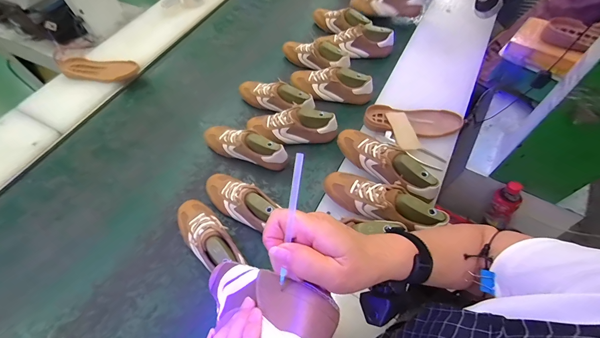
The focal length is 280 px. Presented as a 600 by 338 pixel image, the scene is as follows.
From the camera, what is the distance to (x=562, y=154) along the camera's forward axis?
0.656m

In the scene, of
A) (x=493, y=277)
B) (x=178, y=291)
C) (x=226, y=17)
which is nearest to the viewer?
(x=493, y=277)

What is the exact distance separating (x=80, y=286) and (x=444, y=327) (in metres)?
0.792

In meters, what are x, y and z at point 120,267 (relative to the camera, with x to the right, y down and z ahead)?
(-0.441, 0.243, 0.697)

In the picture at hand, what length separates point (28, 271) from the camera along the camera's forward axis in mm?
714

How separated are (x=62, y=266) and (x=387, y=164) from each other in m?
0.838

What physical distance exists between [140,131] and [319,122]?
23.39 inches

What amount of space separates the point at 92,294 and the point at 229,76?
2.796 ft

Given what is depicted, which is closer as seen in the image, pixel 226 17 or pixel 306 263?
pixel 306 263

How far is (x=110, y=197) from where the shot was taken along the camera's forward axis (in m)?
0.801

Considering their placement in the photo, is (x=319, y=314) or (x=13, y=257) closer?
(x=319, y=314)

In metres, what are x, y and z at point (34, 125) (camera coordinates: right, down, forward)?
(-0.867, -0.142, 0.925)

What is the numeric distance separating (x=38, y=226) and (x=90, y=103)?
0.444 meters

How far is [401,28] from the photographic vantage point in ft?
3.972

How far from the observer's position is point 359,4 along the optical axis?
3.905 ft

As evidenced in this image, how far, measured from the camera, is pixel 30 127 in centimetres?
92.2

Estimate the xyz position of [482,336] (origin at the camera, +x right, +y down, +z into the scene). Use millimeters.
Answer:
(155, 143, 241)

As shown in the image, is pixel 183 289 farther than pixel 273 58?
No

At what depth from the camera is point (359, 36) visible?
101.4cm

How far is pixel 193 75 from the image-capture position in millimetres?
1131

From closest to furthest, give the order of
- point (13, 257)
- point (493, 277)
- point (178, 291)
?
point (493, 277), point (178, 291), point (13, 257)

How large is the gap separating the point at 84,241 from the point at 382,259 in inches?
31.84

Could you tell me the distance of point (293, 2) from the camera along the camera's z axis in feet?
4.362
